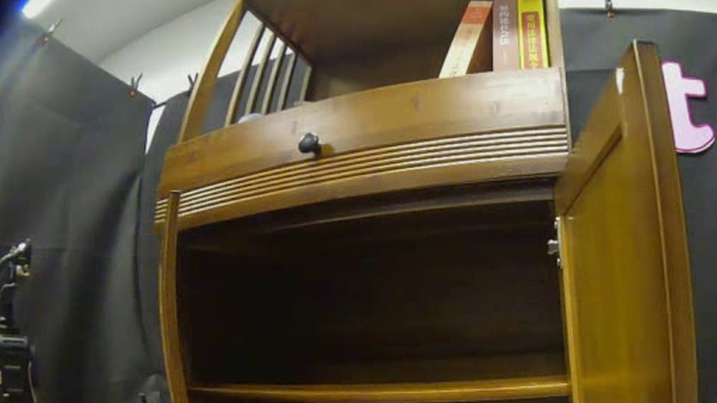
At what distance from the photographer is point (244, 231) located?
0.58 meters

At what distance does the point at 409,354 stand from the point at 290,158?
0.47 metres

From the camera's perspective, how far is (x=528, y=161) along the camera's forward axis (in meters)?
0.43

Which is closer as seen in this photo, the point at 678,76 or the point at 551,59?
the point at 551,59

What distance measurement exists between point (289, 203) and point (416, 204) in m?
0.14

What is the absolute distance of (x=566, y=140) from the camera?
16.69 inches

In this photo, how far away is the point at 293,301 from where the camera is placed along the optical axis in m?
0.91

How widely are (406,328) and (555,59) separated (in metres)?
0.57

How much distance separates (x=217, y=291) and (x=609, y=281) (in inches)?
25.33

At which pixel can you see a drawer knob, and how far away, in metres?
(311, 143), 0.505 metres

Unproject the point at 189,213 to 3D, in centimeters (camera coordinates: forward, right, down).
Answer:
(57.9, -23.1, 0.4)

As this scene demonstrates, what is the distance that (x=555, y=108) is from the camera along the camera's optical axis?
441 mm

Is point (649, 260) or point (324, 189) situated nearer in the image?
point (649, 260)

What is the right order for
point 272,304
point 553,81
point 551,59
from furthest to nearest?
point 272,304 → point 551,59 → point 553,81

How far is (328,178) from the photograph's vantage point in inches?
19.63

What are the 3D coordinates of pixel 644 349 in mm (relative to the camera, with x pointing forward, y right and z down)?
(149, 117, 69)

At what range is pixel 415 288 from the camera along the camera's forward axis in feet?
2.65

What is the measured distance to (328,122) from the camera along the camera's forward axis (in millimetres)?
525

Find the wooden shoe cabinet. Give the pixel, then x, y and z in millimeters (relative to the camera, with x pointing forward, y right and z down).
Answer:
(367, 143), at (498, 7, -71)

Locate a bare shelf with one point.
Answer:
[380, 392]
